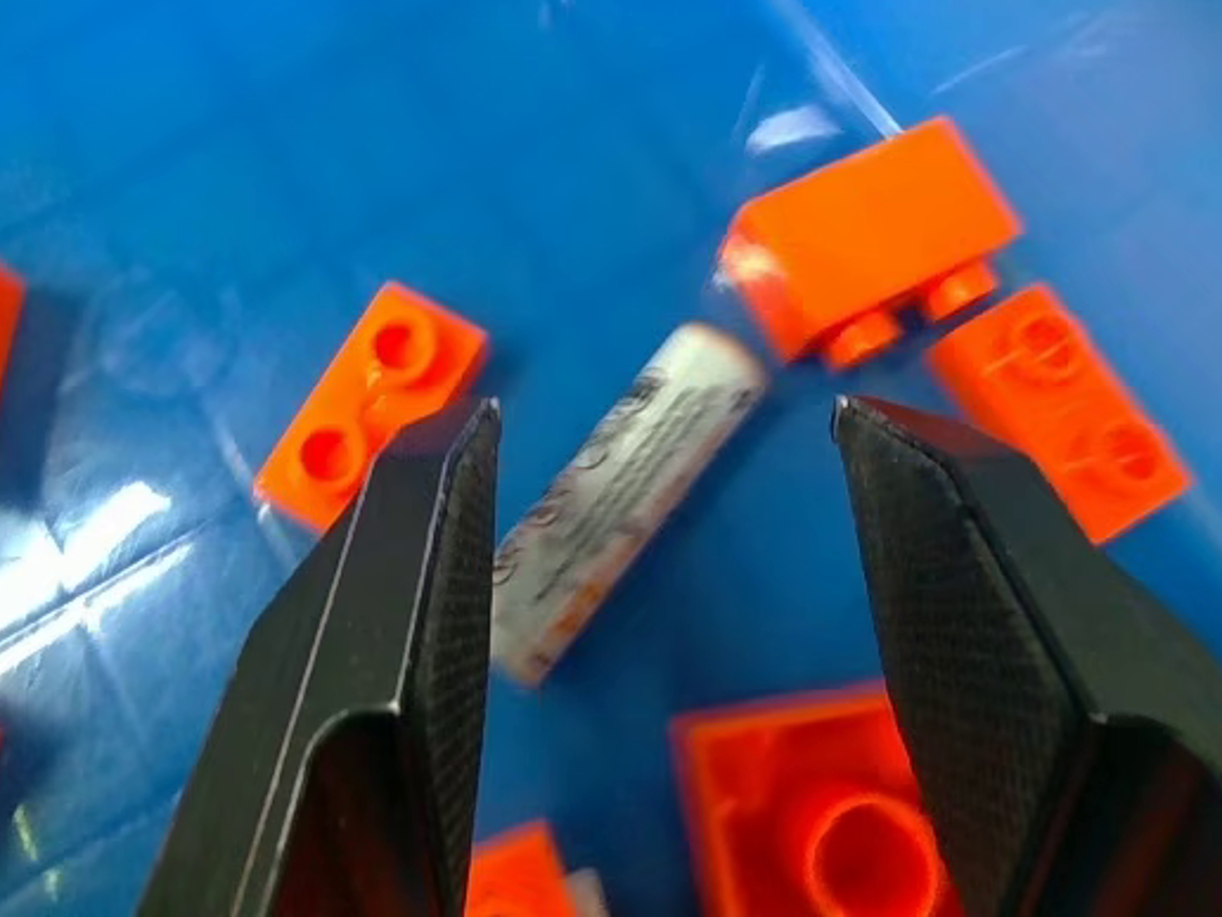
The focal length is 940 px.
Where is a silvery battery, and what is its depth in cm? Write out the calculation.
Location: (562, 560)
Edge pixels: (570, 466), (654, 531)
Span in the image = sqrt((654 - 570)^2 + (531 - 466)^2) = 106 px
True span: about 1.4 cm
Distance from the camera = focal length * true span / span in the image = 940 * 1.4 / 106 = 12.4 cm
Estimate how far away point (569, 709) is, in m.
0.12
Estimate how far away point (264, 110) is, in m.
0.16
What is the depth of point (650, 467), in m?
0.12
